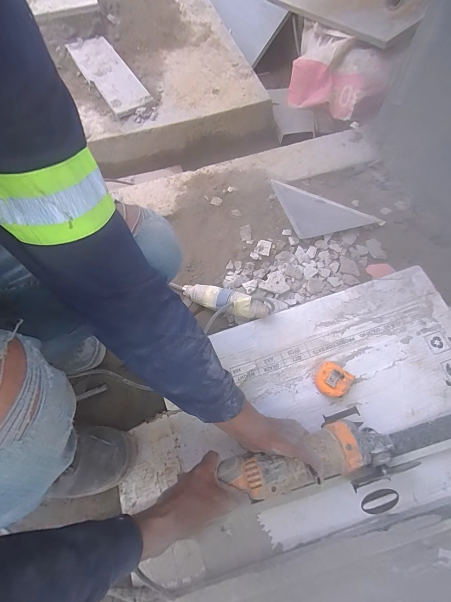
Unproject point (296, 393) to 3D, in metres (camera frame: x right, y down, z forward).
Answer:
(0.133, 0.174, 0.555)

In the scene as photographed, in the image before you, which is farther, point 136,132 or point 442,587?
point 136,132

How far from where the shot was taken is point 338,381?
1.740 feet

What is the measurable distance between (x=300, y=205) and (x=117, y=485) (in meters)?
0.709

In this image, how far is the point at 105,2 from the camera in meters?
1.151

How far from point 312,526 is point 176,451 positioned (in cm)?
25.8

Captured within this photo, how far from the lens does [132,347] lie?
11.65 inches

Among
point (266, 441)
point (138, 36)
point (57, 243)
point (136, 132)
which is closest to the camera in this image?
point (57, 243)

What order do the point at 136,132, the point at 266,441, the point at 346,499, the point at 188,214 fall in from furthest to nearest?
the point at 136,132, the point at 188,214, the point at 346,499, the point at 266,441

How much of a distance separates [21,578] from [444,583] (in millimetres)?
553

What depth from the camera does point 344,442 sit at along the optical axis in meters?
0.448

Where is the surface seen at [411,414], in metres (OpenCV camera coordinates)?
(0.328, 0.200, 0.522)

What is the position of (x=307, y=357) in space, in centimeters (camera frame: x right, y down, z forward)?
(15.9, 11.0, 57.3)

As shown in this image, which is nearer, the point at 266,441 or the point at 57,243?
the point at 57,243

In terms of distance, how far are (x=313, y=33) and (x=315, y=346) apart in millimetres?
1006

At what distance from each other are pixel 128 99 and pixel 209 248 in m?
0.692

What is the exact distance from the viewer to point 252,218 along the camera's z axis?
73.8 centimetres

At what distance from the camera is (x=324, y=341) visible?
579 millimetres

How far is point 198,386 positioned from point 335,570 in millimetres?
378

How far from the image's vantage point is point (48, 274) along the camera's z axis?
0.770ft

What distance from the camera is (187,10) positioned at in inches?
48.51

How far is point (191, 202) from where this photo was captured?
2.548 ft

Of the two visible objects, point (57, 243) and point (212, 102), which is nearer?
point (57, 243)
